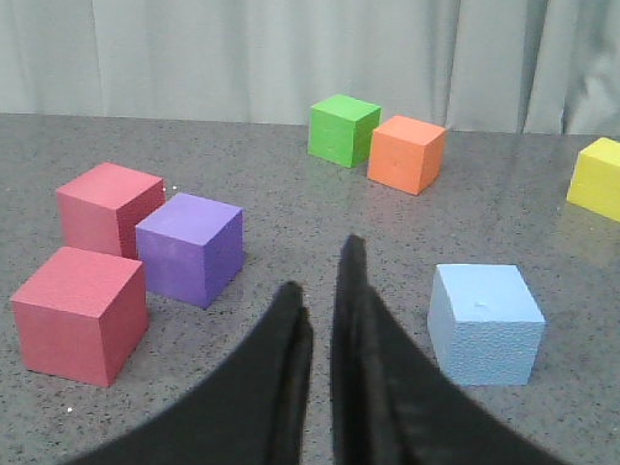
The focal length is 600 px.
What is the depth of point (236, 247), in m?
0.499
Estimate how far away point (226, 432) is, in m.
0.067
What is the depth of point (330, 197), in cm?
63.9
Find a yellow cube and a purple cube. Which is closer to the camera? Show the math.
Yellow cube: at (614, 172), depth ≈ 61.8 cm
Purple cube: at (189, 241), depth ≈ 44.8 cm
Depths: 44.8 < 61.8
Closer to the camera: purple cube
